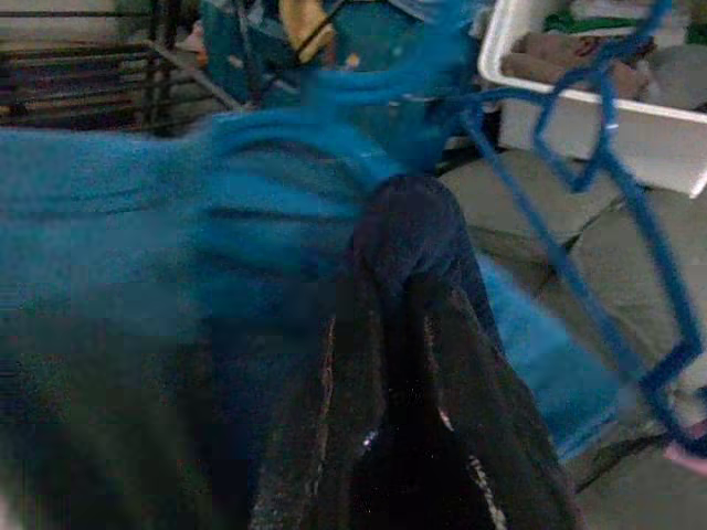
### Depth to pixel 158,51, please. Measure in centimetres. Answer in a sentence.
The camera sees pixel 158,51 at a depth of 92.3 centimetres.

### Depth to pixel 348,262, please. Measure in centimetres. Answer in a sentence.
The camera sees pixel 348,262 at a depth of 8.7 centimetres.

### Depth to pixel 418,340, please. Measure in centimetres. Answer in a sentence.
The camera sees pixel 418,340 at a depth of 7.2 centimetres.

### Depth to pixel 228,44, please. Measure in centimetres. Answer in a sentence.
The camera sees pixel 228,44 at a depth of 88.6 centimetres.

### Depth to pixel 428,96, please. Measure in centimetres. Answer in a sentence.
The camera sees pixel 428,96 at a depth of 68.3 centimetres.

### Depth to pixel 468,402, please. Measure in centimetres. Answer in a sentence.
The camera sees pixel 468,402 at a depth of 6.1 centimetres.

